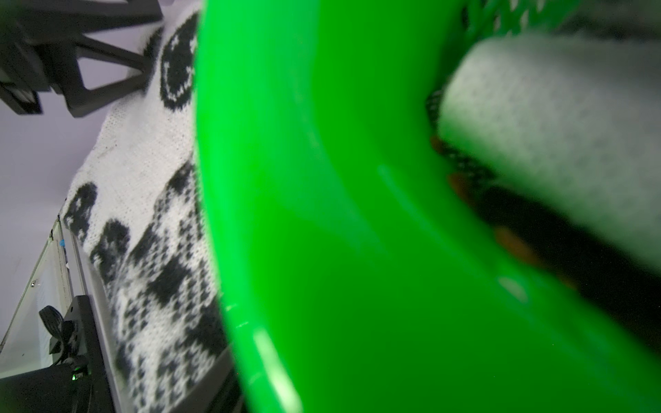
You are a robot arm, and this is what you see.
> What's the depth to point (138, 90) (mm)? A rough figure will do.
Looks like 194 mm.
> What's the depth to point (77, 342) (mm)? A rough figure will do.
Looks like 237 mm.
> What's the depth to point (194, 249) (mm)? A rough figure will do.
Looks like 118 mm.
> What's the depth to point (193, 239) (mm)? A rough figure will do.
Looks like 119 mm.
> What's the depth to point (112, 391) (mm)? A rough figure will do.
Looks like 211 mm.
> What's the depth to point (169, 319) (mm)? A rough figure will do.
Looks like 115 mm.
> Please report the distance between the lens and point (94, 289). Report lengths in mm. A rough figure will do.
271 mm, roughly.
> Please give distance of point (194, 249) from point (112, 391). Report lengths in mm. A rough figure will do.
Around 212 mm.
